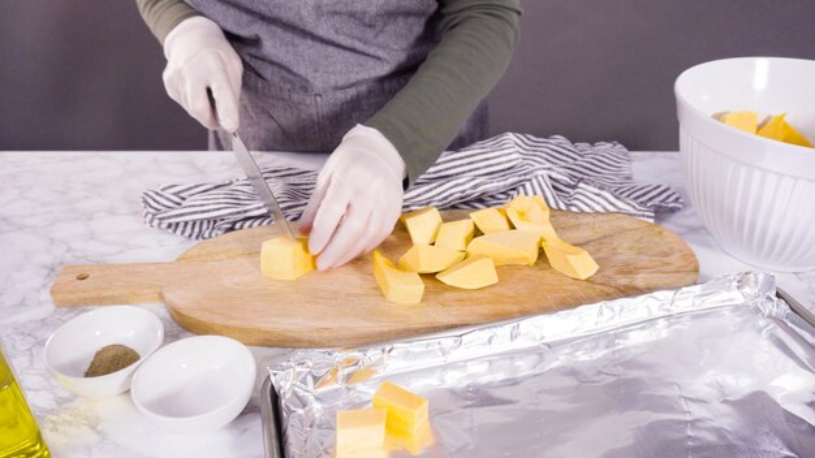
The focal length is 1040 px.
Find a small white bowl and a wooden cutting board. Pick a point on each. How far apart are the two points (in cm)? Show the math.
Small white bowl: pixel (195, 384), depth ≈ 82.6 cm
Wooden cutting board: pixel (358, 299), depth ≈ 93.9 cm
Difference in the image plane ≈ 13.7 cm
Depth difference = 93.9 - 82.6 = 11.3 cm
Distance = sqrt(difference in the image plane^2 + depth difference^2) = sqrt(13.7^2 + 11.3^2) = 17.8 cm
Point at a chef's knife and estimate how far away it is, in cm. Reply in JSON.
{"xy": [254, 176], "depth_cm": 97.8}
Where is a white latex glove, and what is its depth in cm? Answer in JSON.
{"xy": [354, 198], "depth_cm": 96.4}
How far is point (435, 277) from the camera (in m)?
0.974
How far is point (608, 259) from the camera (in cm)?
99.7
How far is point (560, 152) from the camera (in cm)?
117.0
